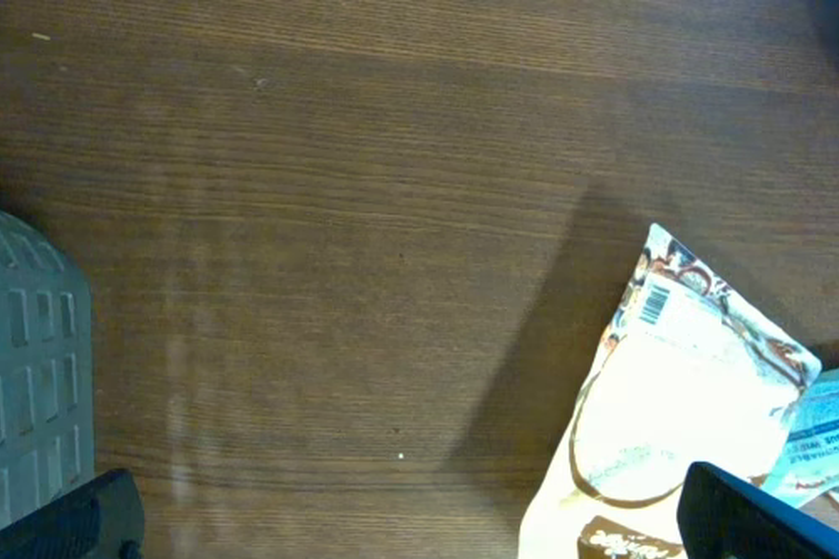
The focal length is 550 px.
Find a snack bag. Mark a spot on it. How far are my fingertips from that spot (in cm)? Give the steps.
Where the fingertips would meet: at (409, 496), depth ≈ 9.5 cm
Snack bag: at (702, 375), depth ≈ 31.5 cm
Ahead = object depth - fingertip depth = 31.5 - 9.5 = 22.0 cm
Right of the fingertips ≈ 16.8 cm
Down from the fingertips ≈ 0.8 cm
Distance = sqrt(ahead^2 + right^2 + down^2) = sqrt(22.0^2 + 16.8^2 + 0.8^2) = 27.7 cm
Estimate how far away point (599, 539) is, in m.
0.32
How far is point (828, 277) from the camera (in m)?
0.36
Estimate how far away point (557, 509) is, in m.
0.31
